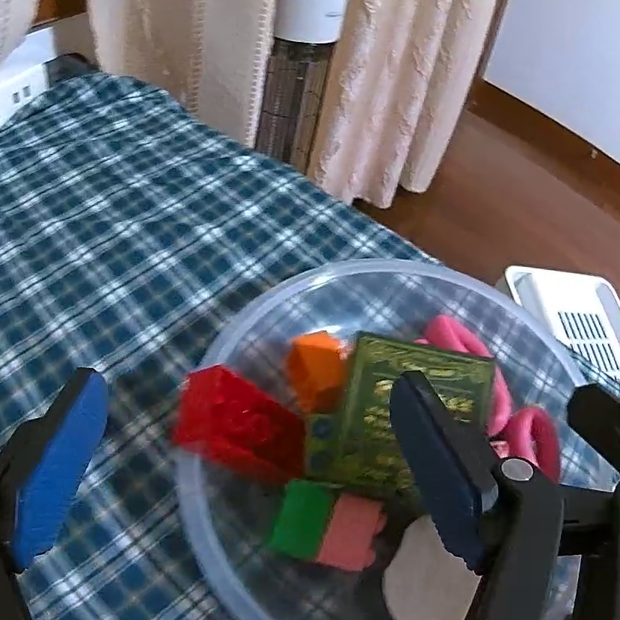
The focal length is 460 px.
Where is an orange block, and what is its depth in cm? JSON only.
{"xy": [317, 357], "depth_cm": 21.3}
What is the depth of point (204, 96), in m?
0.542
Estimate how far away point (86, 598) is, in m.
0.149
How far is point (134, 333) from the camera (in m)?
0.249
